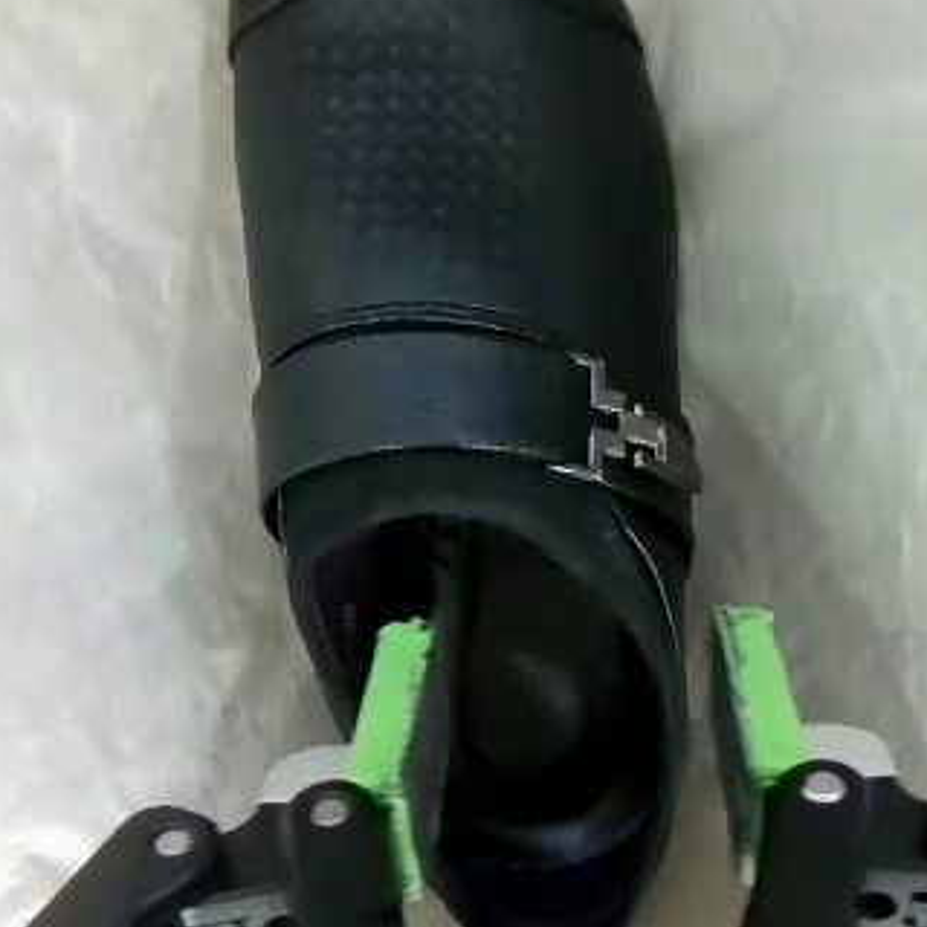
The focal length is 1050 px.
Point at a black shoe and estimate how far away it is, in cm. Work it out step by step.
Pixel: (453, 152)
Edge pixels: (261, 358), (674, 324)
Span in the image = √((674 - 261)² + (358 - 324)²) = 414 px
True span ≈ 8.1 cm
Distance from the camera = focal length × true span / span in the image = 1050 × 8.1 / 414 = 20.5 cm
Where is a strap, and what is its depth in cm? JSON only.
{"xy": [441, 389], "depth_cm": 16.5}
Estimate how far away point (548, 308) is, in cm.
18.5
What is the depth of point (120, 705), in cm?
20.3
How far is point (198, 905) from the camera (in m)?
0.089
